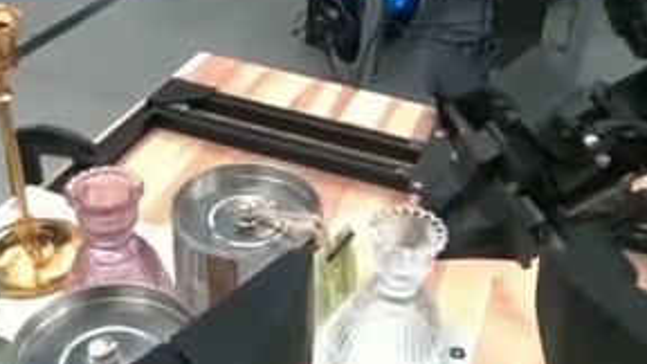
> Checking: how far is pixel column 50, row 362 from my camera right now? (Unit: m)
0.282 m
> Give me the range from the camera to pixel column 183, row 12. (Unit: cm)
332.5 cm
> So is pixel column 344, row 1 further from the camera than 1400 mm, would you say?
yes
